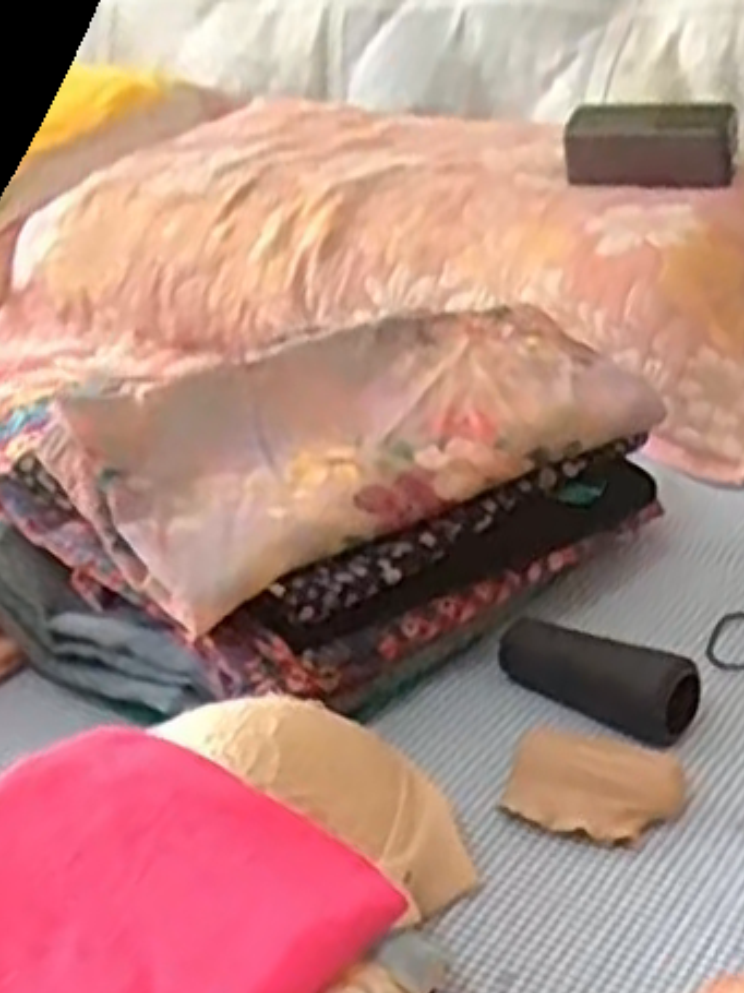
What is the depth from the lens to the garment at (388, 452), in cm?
72.1
